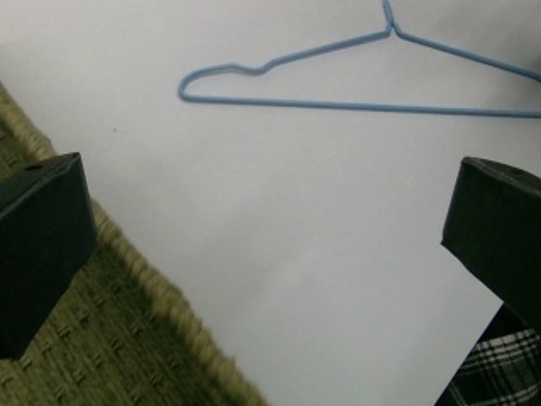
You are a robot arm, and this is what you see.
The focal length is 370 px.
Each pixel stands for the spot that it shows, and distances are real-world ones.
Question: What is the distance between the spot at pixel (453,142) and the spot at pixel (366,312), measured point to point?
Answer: about 16.1cm

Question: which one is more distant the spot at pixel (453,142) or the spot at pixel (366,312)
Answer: the spot at pixel (453,142)

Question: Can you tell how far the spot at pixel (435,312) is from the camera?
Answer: about 22.1cm

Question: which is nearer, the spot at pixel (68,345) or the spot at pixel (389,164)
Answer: the spot at pixel (68,345)

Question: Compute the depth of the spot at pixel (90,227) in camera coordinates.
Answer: about 8.6cm

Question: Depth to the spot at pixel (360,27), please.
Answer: about 36.2cm

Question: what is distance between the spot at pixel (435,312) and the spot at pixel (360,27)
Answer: about 27.4cm

